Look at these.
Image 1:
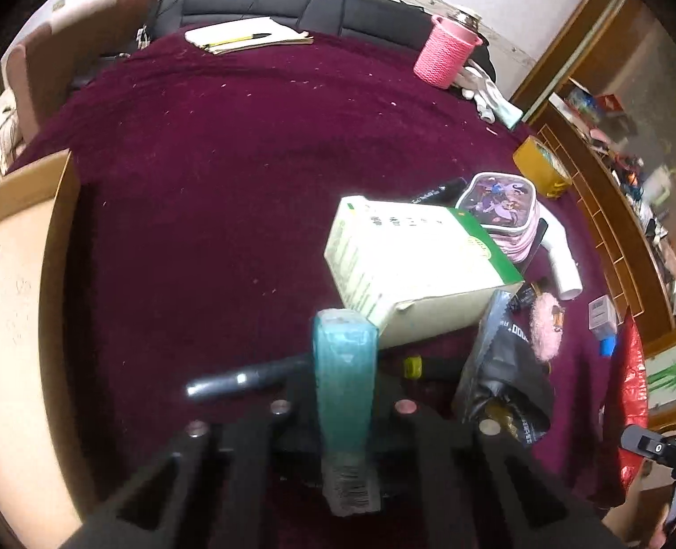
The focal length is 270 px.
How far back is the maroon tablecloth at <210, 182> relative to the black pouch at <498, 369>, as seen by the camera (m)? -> 0.074
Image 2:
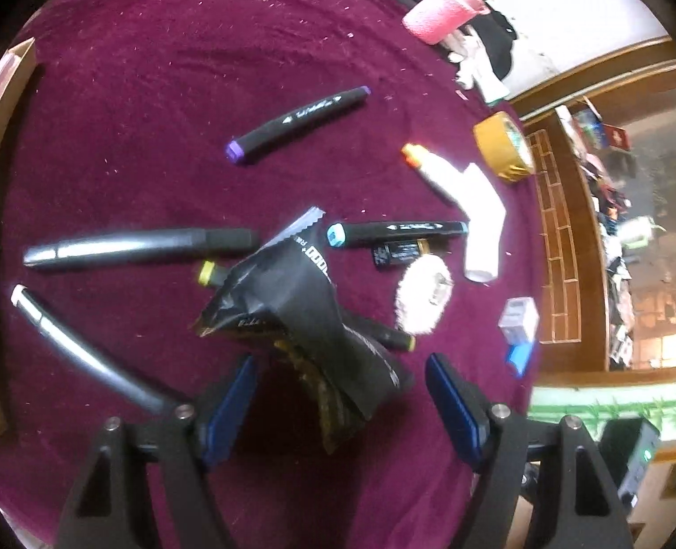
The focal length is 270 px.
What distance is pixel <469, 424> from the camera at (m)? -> 0.065
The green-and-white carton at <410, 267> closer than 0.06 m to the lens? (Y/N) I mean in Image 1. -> N
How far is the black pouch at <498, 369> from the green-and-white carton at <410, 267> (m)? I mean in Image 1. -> 0.063
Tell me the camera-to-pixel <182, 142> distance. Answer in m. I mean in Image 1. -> 0.187
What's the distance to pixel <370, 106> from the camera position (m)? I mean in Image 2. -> 0.226
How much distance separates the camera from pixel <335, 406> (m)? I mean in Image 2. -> 0.136
